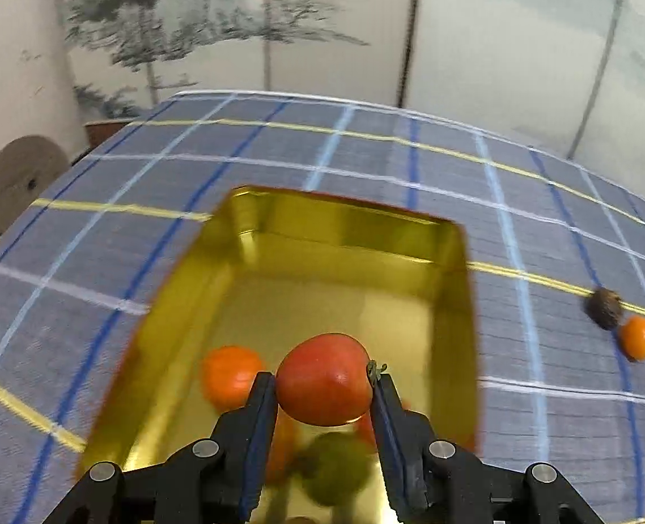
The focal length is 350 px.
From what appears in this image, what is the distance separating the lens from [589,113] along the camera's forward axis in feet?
2.13

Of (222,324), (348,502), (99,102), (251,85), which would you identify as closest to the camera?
(348,502)

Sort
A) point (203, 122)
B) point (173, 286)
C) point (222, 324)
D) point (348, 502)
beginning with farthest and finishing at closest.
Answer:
point (203, 122) > point (222, 324) > point (173, 286) > point (348, 502)

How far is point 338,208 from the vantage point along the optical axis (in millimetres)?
256

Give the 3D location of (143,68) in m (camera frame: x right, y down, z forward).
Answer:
(-0.690, -0.775, 1.080)

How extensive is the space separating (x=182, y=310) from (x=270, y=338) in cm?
6.0

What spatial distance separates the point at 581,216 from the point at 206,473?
482mm

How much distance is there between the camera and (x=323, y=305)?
0.24 meters

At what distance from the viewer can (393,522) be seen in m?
0.14

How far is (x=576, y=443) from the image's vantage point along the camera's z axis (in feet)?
0.55

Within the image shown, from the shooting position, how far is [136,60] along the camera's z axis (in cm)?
105.6

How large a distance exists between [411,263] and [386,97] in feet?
2.37

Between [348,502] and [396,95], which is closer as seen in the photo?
[348,502]

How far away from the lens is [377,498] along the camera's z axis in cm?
15.2

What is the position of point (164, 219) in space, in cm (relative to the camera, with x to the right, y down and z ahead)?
(-14.8, -4.2, 30.3)

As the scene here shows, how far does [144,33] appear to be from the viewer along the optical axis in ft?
3.17

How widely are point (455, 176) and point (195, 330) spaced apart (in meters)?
0.33

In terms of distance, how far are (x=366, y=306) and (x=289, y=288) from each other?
5.7 centimetres

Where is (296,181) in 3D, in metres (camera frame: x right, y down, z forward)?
(-0.026, -0.083, 0.352)

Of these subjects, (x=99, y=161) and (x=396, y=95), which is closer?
(x=99, y=161)

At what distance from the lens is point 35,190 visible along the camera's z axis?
1.10m

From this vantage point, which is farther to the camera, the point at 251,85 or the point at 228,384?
the point at 251,85

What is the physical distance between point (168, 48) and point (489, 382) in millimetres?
1368
